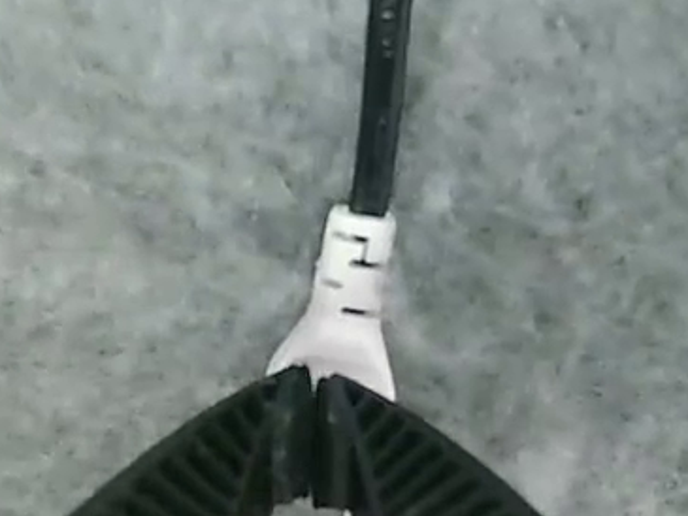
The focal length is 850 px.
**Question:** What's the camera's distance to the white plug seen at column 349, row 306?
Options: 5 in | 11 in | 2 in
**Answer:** 5 in

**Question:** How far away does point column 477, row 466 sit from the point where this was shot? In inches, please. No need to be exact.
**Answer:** 4 in.

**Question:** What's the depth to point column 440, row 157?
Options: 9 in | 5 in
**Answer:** 5 in

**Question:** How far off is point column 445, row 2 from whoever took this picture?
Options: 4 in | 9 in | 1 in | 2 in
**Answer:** 4 in

